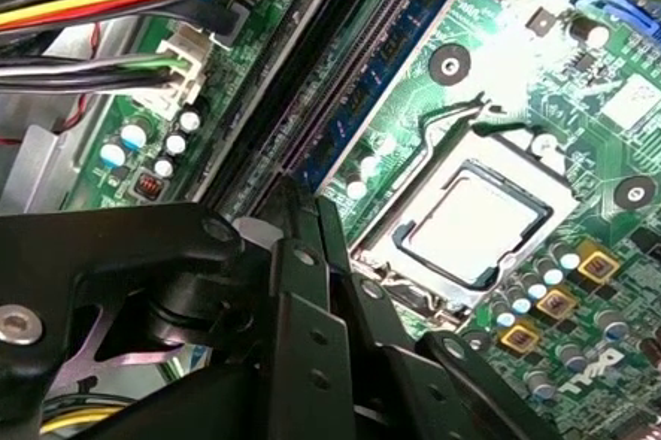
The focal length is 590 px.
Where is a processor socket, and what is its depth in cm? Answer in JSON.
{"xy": [473, 212], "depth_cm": 18.8}
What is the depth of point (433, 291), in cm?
20.6
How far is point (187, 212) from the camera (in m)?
0.120
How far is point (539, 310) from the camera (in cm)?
20.9
